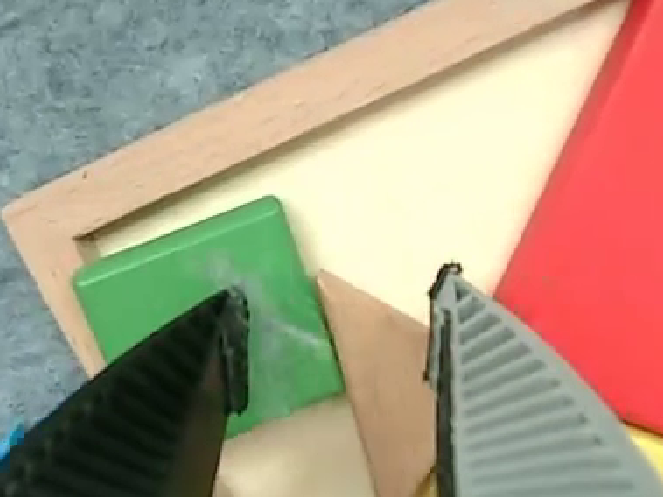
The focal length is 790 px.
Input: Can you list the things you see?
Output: I see a wooden tray holding a green block, a bare-wood piece, a large red piece and bits of yellow, with my gripper fingers in front and a blue-grey surface around it.
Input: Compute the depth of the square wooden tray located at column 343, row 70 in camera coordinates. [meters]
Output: 0.12
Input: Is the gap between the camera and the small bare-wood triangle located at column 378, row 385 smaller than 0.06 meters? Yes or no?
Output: no
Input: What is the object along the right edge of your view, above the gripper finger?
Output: It is a large, flat red piece with straight edges, only partly in view.
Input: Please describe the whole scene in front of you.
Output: I'm looking down into a shallow wooden tray with a pale base, which holds flat coloured pieces that look like a shape puzzle. Part of the base is still uncovered, and the tray rests on a mottled blue-grey surface. My two gripper fingers reach in from the bottom of the view.
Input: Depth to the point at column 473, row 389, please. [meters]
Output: 0.10
